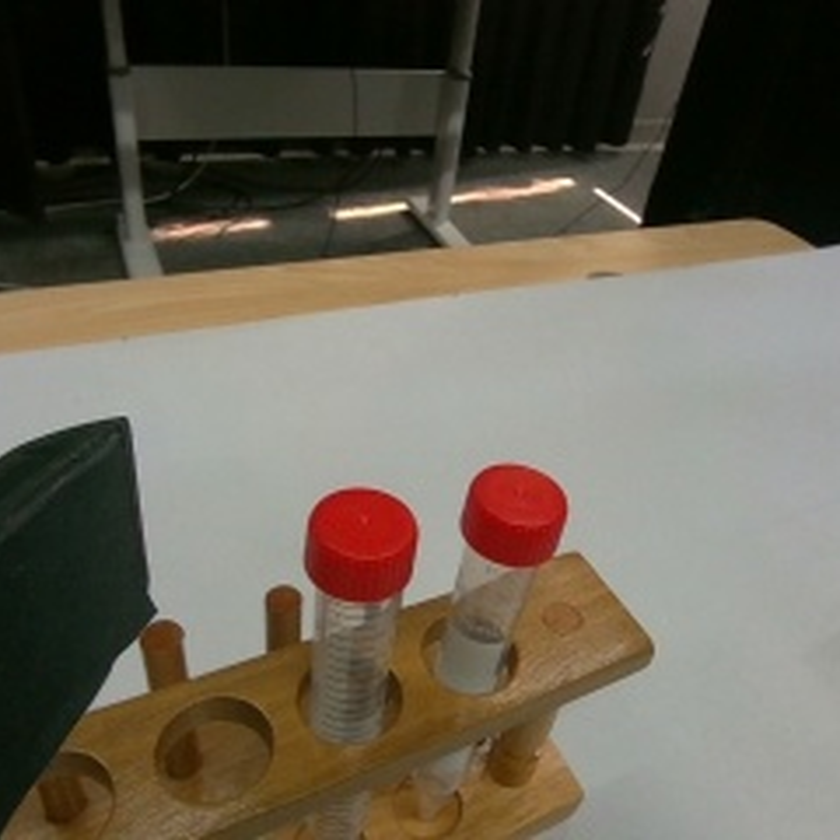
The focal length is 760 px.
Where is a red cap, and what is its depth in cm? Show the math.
Pixel: (362, 523)
Edges: (360, 488), (360, 600)
Size in pixels = 600 - 488 = 112 px
Actual size ≈ 2.1 cm
Depth = focal length * actual size / size in pixels = 760 * 2.1 / 112 = 14.2 cm
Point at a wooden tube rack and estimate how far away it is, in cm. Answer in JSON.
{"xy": [274, 775], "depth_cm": 15.0}
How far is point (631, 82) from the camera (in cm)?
254.9
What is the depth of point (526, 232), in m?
2.073
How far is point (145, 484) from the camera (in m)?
0.321
